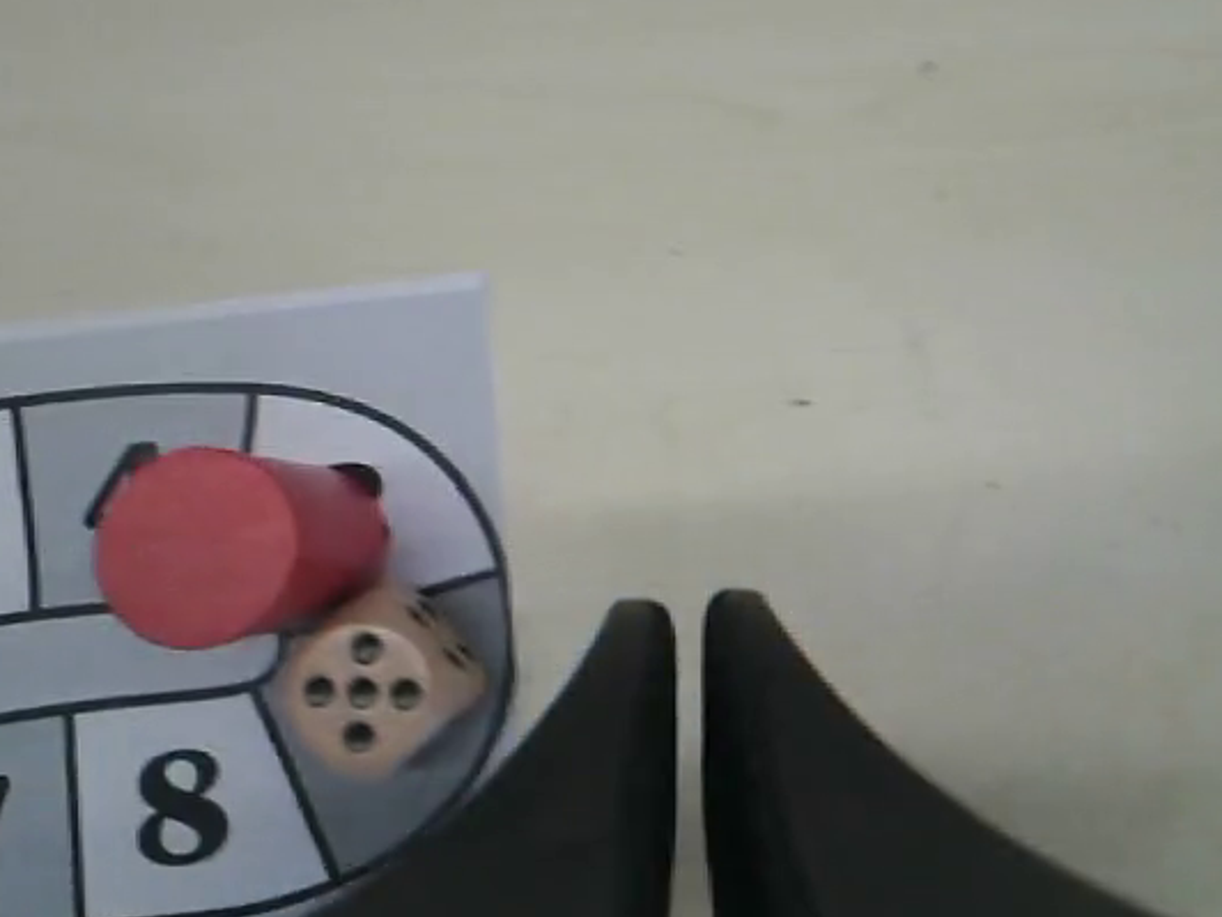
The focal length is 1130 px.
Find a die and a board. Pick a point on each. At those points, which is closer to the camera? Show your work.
Die: pixel (382, 674), depth ≈ 21.3 cm
Board: pixel (127, 812), depth ≈ 24.0 cm
Comparison: 21.3 < 24.0
Answer: die
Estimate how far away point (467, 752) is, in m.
0.24
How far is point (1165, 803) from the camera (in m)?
0.23
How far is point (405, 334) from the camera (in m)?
0.25
